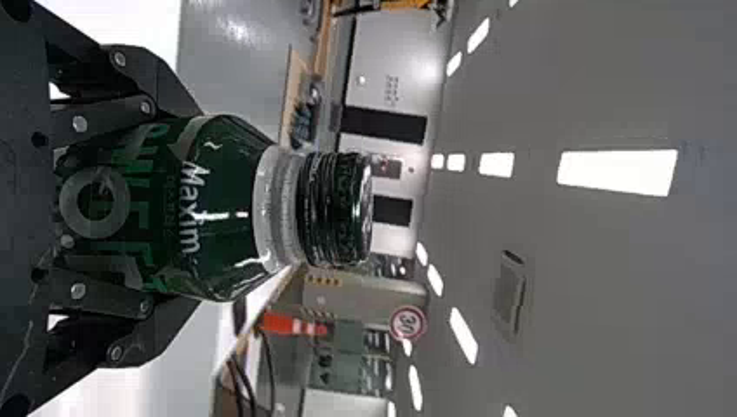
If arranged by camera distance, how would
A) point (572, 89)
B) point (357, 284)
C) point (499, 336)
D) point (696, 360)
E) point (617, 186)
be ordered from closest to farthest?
point (696, 360), point (617, 186), point (572, 89), point (499, 336), point (357, 284)

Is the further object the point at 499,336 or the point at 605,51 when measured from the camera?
the point at 499,336

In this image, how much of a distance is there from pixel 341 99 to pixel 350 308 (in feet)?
13.04

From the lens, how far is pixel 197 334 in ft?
1.45

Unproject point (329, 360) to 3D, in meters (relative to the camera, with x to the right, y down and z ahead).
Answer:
(-0.808, 3.127, 7.603)

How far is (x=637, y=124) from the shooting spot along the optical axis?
2307mm

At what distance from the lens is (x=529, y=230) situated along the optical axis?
3.45 metres

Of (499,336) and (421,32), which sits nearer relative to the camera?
(499,336)

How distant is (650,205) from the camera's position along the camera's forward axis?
2140 mm

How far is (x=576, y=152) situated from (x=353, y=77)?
5288mm

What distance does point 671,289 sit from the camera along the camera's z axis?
195.2 centimetres

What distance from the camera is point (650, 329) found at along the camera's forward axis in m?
2.05

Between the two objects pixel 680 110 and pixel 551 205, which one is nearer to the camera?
pixel 680 110

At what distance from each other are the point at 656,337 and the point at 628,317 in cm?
20.4

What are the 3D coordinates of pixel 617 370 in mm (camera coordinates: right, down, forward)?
(1492, 990, 2237)

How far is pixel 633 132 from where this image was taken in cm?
232.0

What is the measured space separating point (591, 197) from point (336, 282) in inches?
179.36

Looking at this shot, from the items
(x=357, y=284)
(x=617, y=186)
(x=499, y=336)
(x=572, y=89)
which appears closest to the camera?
(x=617, y=186)

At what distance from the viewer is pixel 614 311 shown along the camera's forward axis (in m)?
2.32

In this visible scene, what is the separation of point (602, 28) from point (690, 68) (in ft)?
3.09

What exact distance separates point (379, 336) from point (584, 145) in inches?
233.22

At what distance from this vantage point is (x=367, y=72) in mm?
7306

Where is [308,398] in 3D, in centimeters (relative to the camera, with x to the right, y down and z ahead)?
(-118.3, 375.3, 729.4)
